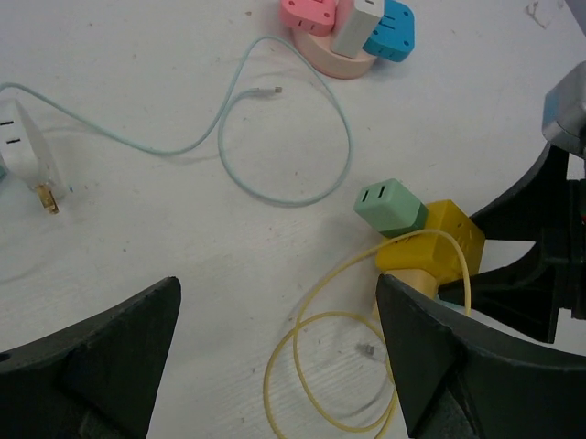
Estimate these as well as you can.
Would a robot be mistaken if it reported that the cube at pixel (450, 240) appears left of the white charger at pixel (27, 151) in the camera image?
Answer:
yes
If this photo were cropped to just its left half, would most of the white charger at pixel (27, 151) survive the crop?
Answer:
yes
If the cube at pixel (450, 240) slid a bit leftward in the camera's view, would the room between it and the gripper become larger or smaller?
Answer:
smaller
